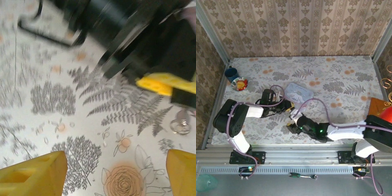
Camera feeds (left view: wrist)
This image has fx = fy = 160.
**Question:** How far apart are the fingertips and the padlock at pixel (183, 98)? I need it in cm. Roughly is fine. Use a full sentence.
**Answer:** The distance from the fingertips to the padlock at pixel (183, 98) is 10 centimetres.

